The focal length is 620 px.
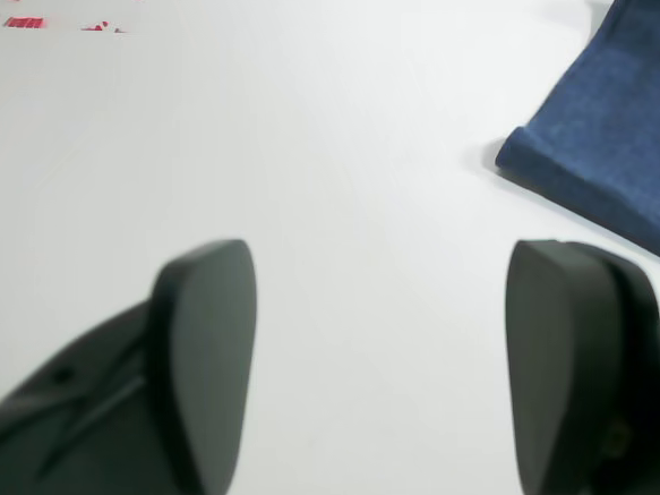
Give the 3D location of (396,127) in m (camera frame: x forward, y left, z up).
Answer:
(0.303, -0.033, 0.057)

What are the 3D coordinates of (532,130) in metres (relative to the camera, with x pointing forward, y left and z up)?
(0.282, -0.094, 0.053)

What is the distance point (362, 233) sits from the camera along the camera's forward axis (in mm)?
270

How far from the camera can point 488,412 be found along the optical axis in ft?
0.697

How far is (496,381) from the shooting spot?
0.219m

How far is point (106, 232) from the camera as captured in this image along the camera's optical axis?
29.3 cm

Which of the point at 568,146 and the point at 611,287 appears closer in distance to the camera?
the point at 611,287

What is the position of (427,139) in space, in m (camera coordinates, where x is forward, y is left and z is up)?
(0.295, -0.047, 0.050)

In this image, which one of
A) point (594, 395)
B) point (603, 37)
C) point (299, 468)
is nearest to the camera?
point (594, 395)

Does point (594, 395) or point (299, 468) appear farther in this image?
point (299, 468)

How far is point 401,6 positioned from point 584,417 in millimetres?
318

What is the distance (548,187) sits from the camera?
264 millimetres

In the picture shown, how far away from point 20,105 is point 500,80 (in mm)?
246

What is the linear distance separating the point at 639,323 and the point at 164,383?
65 millimetres

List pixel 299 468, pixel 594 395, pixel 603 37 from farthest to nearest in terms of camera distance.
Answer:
pixel 603 37, pixel 299 468, pixel 594 395

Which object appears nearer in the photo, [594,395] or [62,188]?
[594,395]

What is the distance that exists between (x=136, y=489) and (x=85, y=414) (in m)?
0.015

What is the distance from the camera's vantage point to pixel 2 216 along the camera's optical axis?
1.008 feet

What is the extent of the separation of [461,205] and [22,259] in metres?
0.197

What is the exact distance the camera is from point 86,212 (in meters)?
0.301

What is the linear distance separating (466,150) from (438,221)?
0.142 ft

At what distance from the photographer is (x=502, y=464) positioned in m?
0.201

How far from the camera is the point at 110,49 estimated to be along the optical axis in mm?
361
